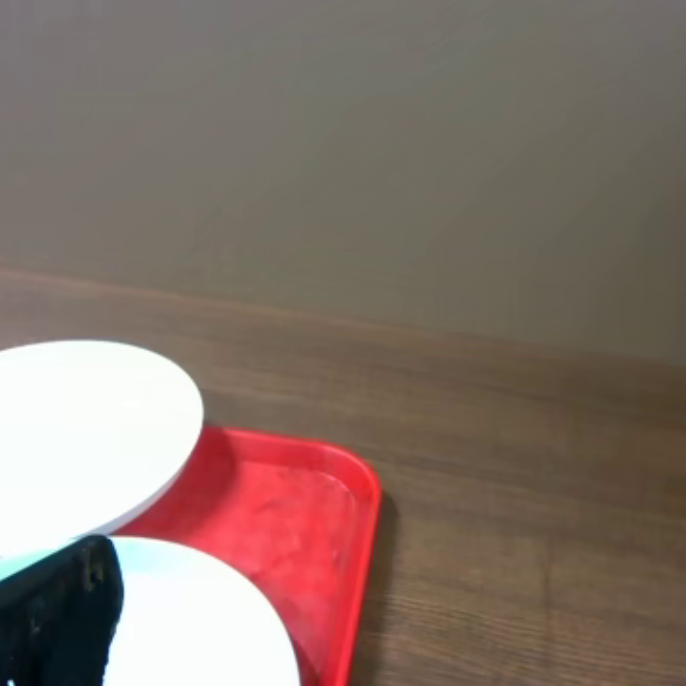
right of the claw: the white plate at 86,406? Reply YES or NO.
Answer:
NO.
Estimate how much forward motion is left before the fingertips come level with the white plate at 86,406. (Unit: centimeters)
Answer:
I'd say 28.6 centimeters.
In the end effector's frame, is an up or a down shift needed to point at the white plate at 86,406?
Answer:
It's down.
